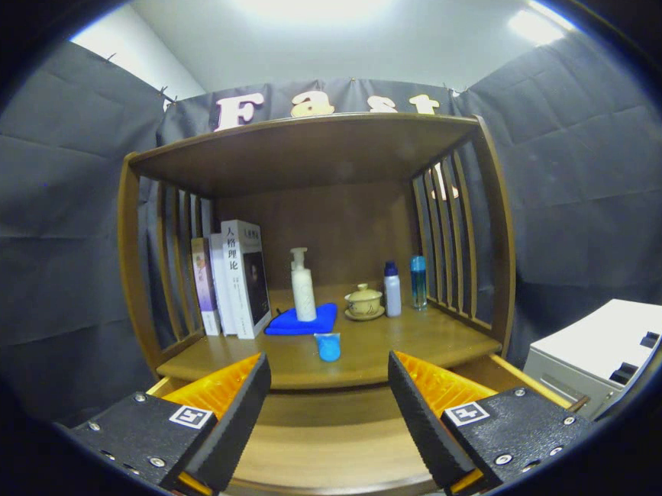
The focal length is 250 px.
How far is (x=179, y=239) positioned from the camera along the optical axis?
42.6 cm

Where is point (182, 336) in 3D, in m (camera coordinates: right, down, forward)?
(-0.283, 0.192, 0.388)

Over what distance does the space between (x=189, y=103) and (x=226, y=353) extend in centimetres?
162.4

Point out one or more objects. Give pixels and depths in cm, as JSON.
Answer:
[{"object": "saucer", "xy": [365, 318], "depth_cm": 50.6}, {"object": "small blue cup", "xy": [327, 346], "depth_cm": 34.3}, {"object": "folded blue cloth", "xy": [294, 326], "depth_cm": 47.3}, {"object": "blue bottle", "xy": [418, 281], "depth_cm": 53.1}, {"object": "white pump bottle", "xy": [303, 285], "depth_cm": 51.4}, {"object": "countertop", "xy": [411, 344], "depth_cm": 36.0}]

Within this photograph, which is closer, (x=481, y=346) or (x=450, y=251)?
(x=481, y=346)

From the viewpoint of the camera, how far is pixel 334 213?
624 millimetres

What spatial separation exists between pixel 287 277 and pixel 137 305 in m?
0.386

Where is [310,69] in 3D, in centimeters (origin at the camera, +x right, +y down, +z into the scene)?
(-20.2, -215.3, 197.0)

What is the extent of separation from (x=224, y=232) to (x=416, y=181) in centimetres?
46.9

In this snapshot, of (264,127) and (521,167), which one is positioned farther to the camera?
(521,167)

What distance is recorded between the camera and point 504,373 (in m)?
0.232

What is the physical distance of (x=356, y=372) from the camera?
0.294m

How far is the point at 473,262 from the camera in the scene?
0.367 metres

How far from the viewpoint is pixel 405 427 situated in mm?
260

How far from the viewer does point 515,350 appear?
87.8cm

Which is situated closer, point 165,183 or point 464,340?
point 464,340

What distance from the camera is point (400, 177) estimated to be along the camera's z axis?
574 millimetres

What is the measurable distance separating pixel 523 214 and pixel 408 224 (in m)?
0.701
